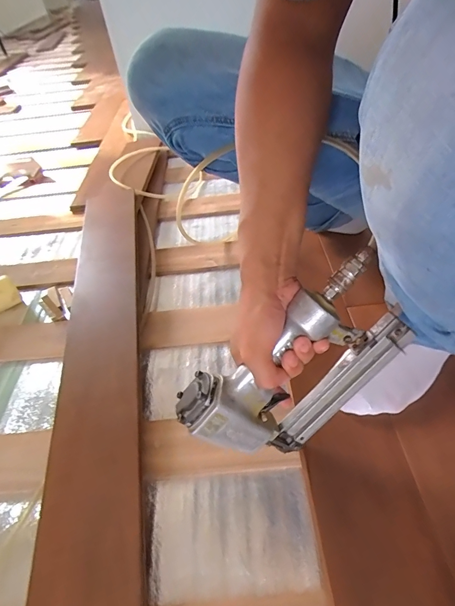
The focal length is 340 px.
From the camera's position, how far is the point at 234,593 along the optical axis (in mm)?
357

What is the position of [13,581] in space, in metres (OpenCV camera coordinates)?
(-0.237, 0.310, 0.379)

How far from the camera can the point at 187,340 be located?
59.3 centimetres

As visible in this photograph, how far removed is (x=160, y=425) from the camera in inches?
19.31

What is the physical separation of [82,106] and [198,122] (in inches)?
52.05

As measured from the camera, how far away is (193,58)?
40.7cm

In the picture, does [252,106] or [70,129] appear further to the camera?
[70,129]

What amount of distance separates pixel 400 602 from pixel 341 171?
18.55 inches

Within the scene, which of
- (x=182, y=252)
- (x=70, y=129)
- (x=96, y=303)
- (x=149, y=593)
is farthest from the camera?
(x=70, y=129)

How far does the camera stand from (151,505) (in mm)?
420

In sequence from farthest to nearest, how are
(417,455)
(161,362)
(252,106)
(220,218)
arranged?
1. (220,218)
2. (161,362)
3. (417,455)
4. (252,106)

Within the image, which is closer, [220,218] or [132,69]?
[132,69]

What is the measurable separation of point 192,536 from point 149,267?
49.6cm

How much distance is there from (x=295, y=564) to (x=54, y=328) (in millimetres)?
524

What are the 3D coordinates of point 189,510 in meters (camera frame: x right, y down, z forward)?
(-0.046, 0.252, 0.414)

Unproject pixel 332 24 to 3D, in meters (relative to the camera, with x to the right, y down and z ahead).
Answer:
(0.092, -0.246, 0.301)

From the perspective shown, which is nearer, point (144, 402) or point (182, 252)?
point (144, 402)

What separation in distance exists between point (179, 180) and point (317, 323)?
78.8 cm

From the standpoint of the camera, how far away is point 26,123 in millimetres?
1382

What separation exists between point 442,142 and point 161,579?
1.509 feet

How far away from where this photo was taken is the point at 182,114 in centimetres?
43.1

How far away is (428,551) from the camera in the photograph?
357 mm

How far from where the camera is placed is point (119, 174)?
36.79 inches
